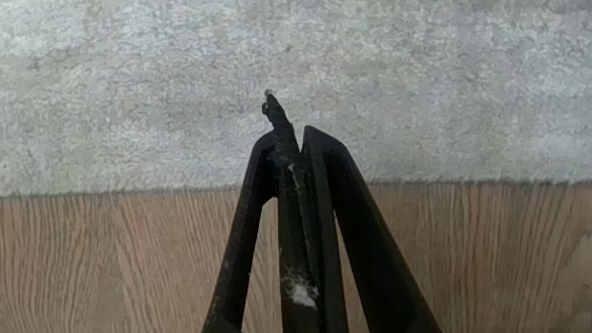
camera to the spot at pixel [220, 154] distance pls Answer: 49 centimeters
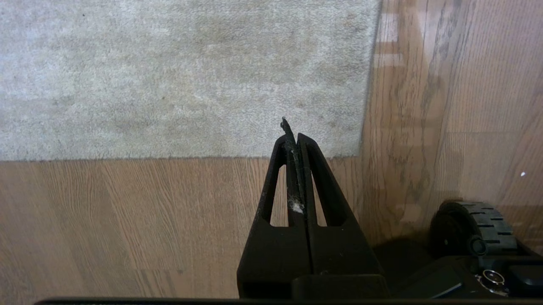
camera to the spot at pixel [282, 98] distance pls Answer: 46 centimeters
